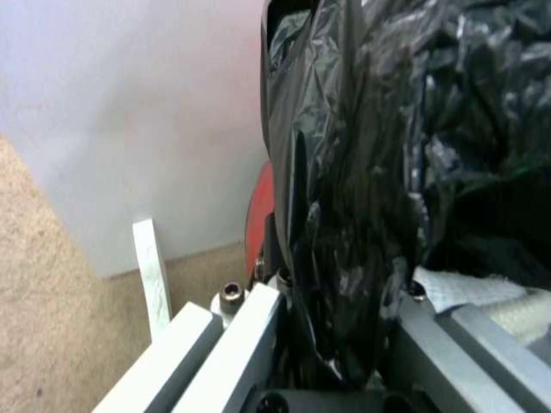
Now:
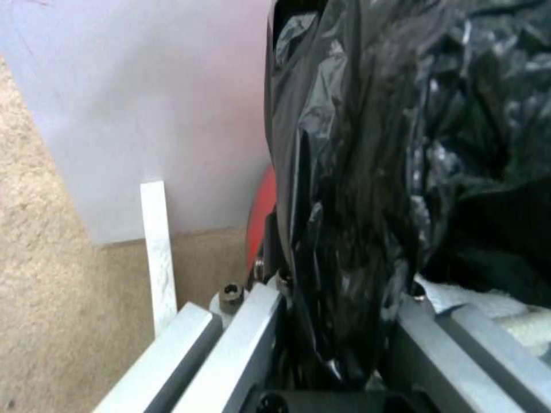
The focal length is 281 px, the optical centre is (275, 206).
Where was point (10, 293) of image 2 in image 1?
[32, 326]
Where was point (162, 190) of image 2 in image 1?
[151, 226]
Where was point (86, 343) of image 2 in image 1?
[96, 362]
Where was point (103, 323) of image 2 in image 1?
[109, 344]
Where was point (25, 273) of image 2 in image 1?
[44, 308]
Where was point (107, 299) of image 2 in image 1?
[112, 324]
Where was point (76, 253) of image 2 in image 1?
[85, 286]
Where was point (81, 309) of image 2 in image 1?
[91, 334]
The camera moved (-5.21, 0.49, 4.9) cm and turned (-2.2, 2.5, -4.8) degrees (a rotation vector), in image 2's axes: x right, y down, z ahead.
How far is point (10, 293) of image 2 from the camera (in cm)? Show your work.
Same point in image 1: (32, 326)
Lens distortion: small, but non-square pixels can throw off triangulation
Estimated depth ≈ 32.8 cm
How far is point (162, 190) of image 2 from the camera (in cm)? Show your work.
Same point in image 1: (151, 226)
Lens distortion: small
Corrected for the turn = (151, 226) rotated by (2.2, -2.5, 4.8) degrees = (135, 204)
Shift in x = 135 - 162 = -27 px
Pixels from centre = 135 - 275 = -140 px
Depth = (focal length · move right - pixels from centre · move ahead) / shift = (281 · (-5.21) - (-140) · 4.9) / (-27) = (-1464.01 - (-686)) / (-27) = -778.01 / (-27) = 28.8 cm
